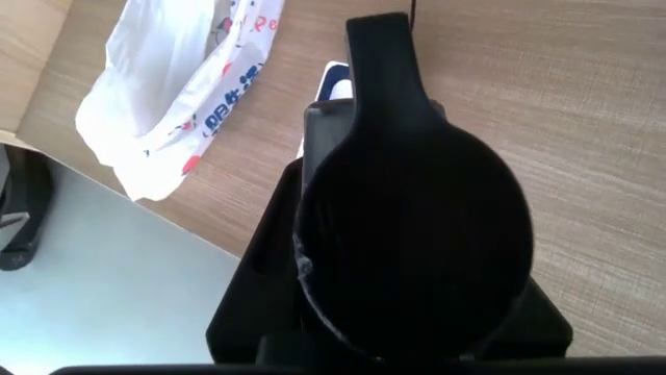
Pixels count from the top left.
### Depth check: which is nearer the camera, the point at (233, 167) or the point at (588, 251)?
point at (588, 251)

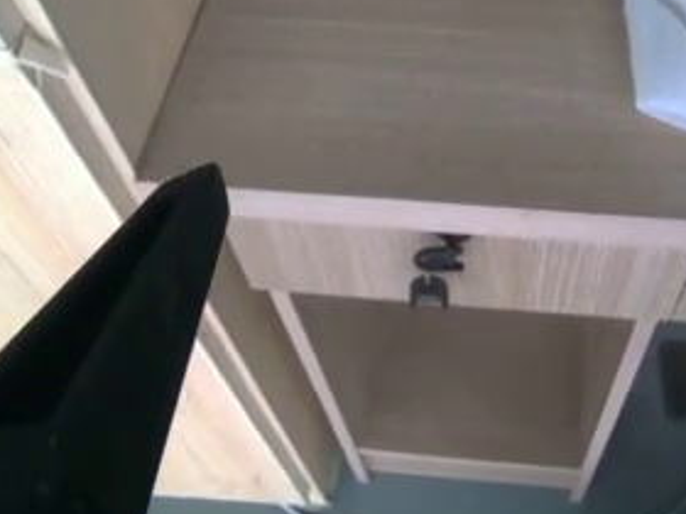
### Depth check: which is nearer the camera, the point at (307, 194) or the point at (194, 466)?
point at (307, 194)

